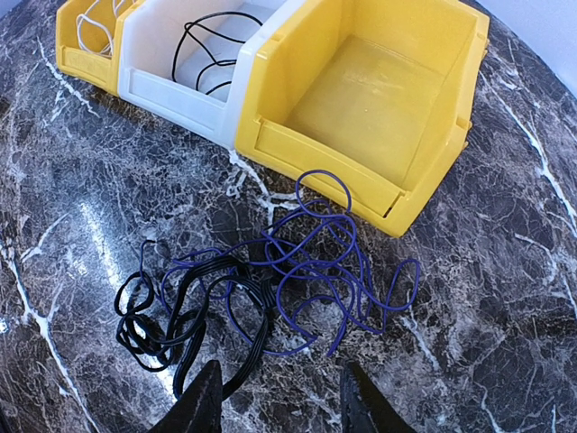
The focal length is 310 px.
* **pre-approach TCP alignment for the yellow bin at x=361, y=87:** 7 centimetres to the right, 8 centimetres up
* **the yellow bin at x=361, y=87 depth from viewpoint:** 23 centimetres
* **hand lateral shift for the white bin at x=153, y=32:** 10 centimetres to the left
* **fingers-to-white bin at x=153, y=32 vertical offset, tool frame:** 13 centimetres up
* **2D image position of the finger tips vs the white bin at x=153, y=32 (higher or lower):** lower
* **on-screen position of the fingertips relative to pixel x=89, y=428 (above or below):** above
